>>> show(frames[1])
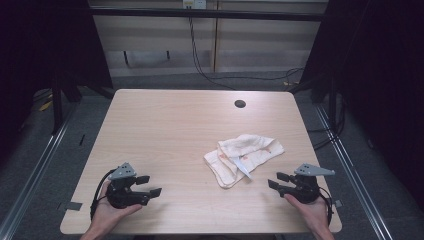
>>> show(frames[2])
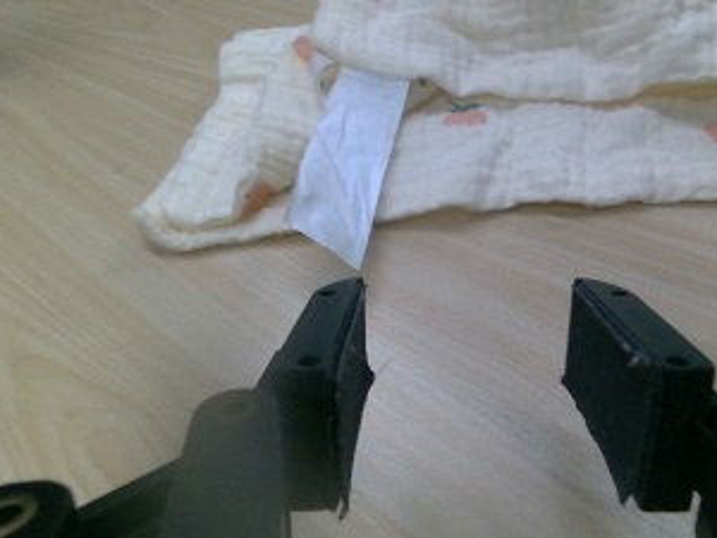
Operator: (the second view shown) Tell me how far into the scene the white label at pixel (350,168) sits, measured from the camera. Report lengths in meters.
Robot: approx. 0.184 m
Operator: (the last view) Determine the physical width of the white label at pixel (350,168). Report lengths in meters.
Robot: approx. 0.028 m
